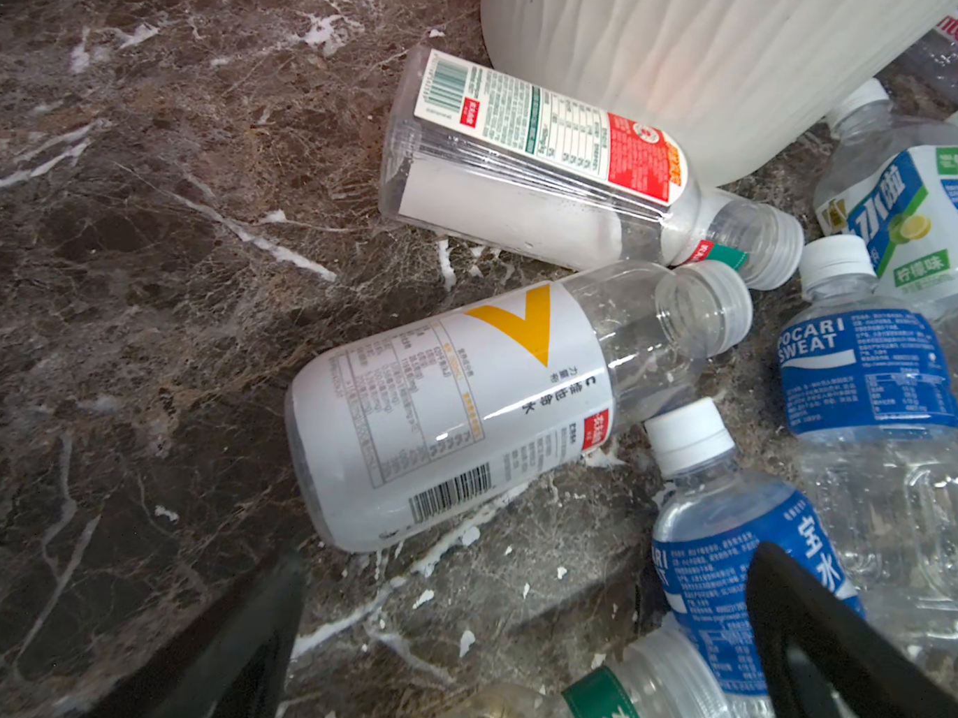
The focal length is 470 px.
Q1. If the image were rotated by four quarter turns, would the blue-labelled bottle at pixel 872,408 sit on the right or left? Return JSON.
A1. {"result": "right"}

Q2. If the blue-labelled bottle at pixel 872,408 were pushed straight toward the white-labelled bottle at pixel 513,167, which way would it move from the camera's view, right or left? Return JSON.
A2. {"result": "left"}

